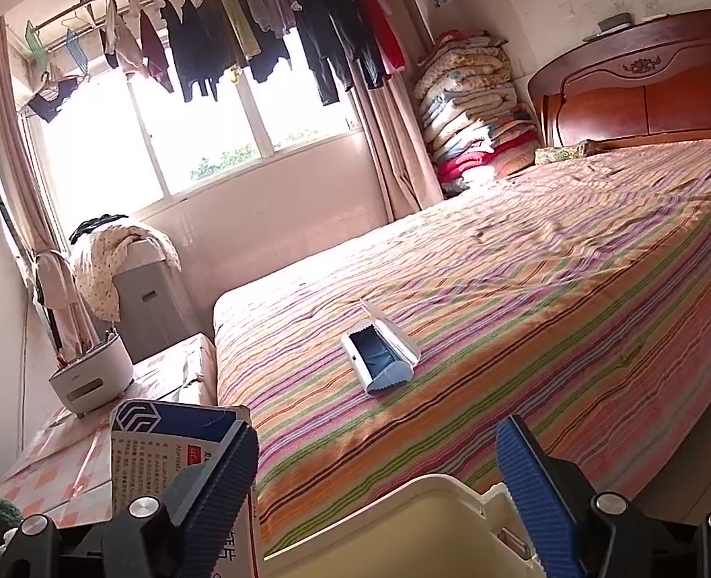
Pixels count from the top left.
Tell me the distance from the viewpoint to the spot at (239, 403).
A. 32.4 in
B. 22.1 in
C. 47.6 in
B.
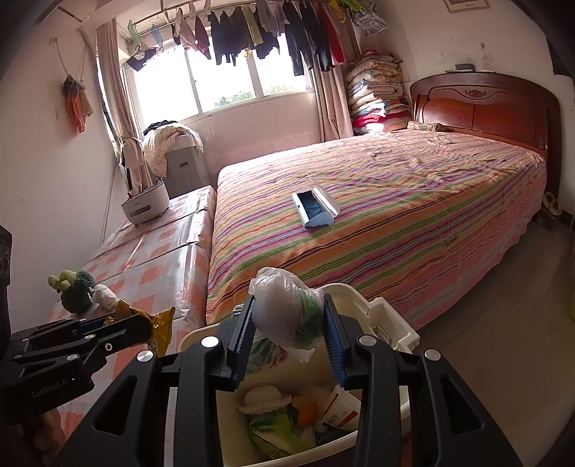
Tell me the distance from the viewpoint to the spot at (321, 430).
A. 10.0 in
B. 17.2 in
A.
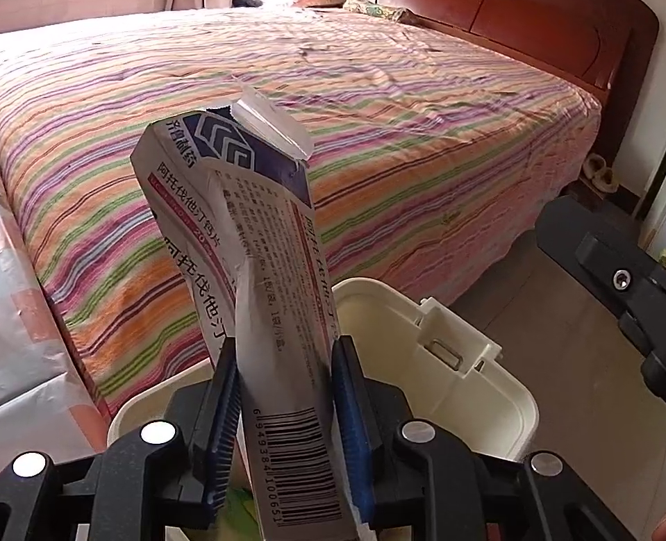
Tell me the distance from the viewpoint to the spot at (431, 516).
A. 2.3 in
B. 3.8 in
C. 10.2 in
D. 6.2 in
A.
